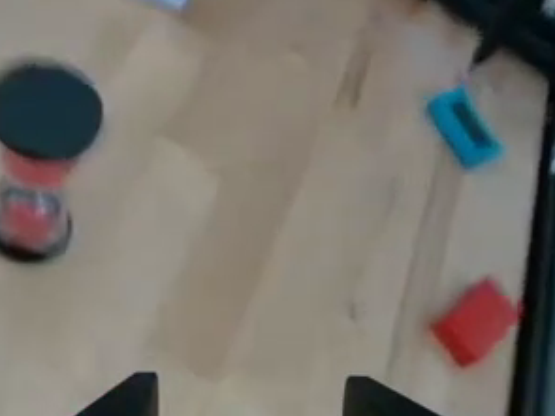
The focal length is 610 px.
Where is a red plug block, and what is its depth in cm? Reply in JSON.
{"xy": [473, 326], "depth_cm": 39.5}
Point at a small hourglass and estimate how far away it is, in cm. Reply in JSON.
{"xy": [42, 102], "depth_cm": 24.2}
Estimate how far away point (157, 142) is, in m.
0.383
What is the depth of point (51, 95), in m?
0.245
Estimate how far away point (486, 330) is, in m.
0.397
